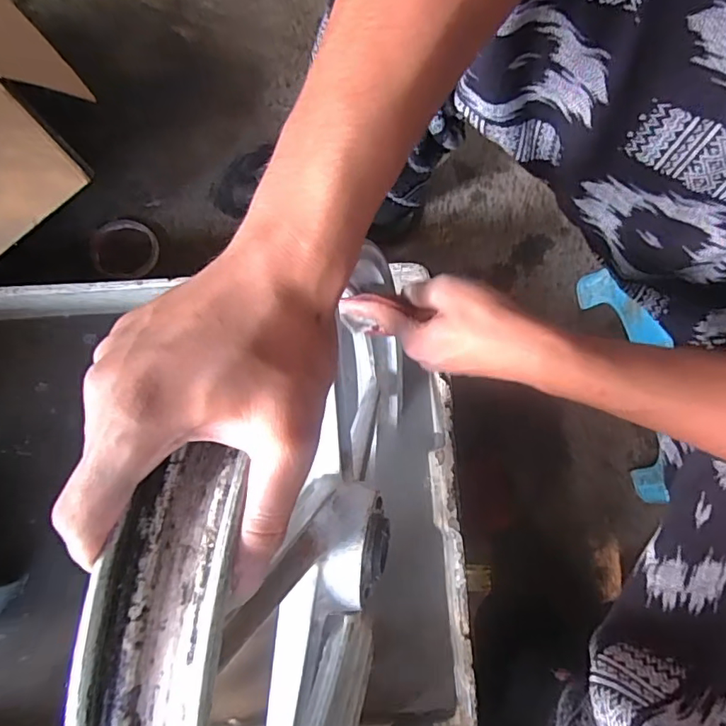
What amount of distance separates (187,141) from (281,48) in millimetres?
191

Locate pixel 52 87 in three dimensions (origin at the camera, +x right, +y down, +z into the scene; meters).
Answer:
(-0.352, -0.313, 0.582)

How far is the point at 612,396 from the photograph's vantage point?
32.0 centimetres

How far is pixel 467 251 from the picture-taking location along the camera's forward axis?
67.2 cm

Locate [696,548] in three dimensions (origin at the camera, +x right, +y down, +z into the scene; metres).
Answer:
(0.217, 0.120, 0.333)

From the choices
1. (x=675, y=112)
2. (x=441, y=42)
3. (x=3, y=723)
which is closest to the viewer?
(x=441, y=42)

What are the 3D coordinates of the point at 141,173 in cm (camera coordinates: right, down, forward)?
(-30.5, -26.1, 70.5)

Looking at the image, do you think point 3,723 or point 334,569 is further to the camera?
point 3,723

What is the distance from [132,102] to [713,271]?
28.97 inches

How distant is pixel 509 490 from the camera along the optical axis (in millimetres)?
625

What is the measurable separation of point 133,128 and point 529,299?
592 mm

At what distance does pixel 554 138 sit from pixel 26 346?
0.60 m

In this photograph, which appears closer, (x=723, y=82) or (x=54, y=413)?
(x=723, y=82)

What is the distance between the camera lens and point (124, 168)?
704 millimetres

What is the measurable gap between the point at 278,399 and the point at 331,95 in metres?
0.11

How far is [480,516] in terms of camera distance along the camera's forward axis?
617mm

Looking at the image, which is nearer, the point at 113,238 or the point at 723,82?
the point at 723,82

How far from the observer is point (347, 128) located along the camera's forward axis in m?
0.17

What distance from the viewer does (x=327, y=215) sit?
0.594 feet

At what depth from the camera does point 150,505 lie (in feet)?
0.66

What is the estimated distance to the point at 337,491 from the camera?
369 millimetres

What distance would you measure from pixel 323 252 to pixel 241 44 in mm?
718

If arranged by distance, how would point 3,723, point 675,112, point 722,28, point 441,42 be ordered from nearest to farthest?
1. point 441,42
2. point 722,28
3. point 675,112
4. point 3,723
